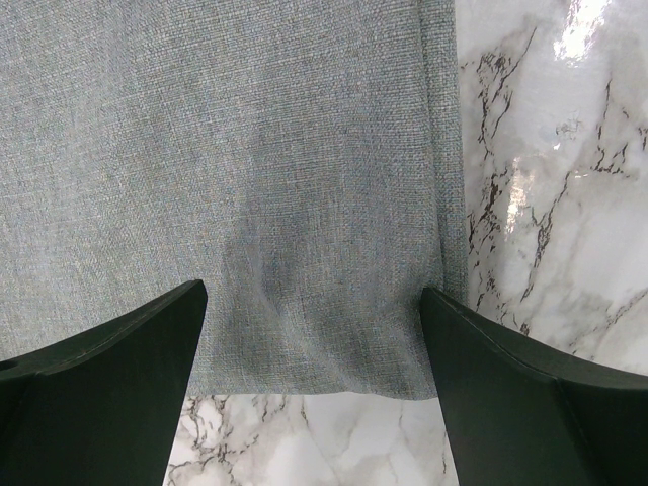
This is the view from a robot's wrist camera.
(1) How big is the depth gap between point [211, 418] and point [348, 241]?
1) 0.061 meters
2) 0.126 meters
3) 0.042 meters
4) 0.088 meters
Solution: 1) 0.061 meters
